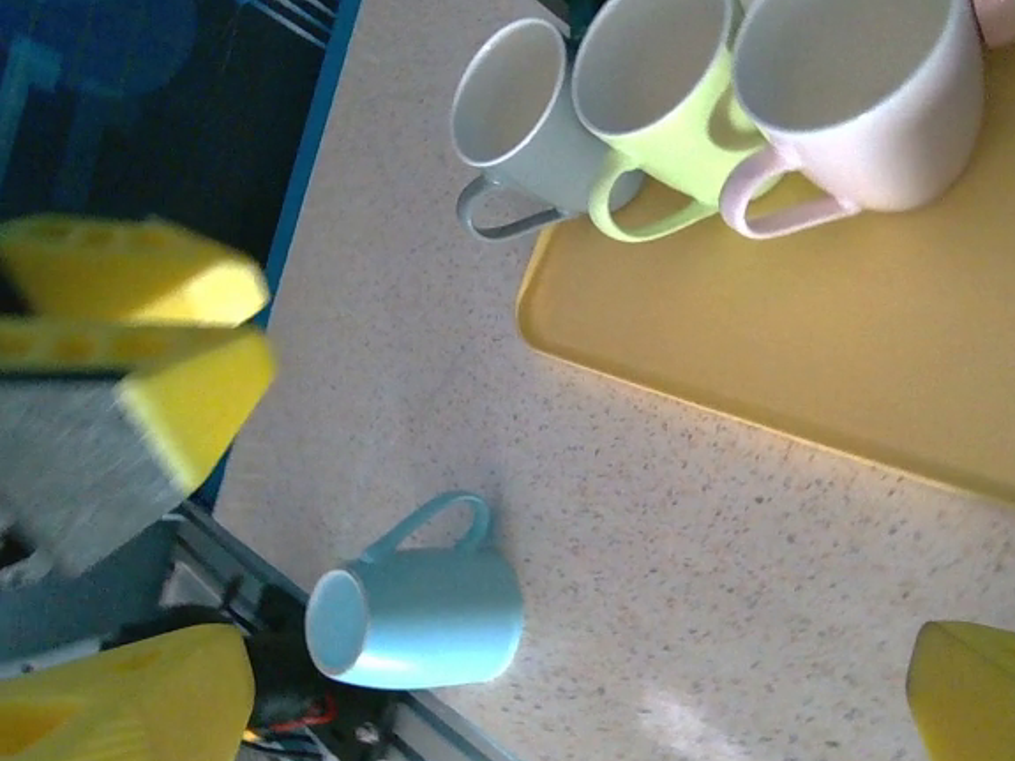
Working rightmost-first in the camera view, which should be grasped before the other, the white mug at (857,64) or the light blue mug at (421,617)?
the white mug
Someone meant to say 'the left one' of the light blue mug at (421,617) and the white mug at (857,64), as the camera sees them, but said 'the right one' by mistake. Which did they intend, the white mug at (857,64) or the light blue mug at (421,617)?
the light blue mug
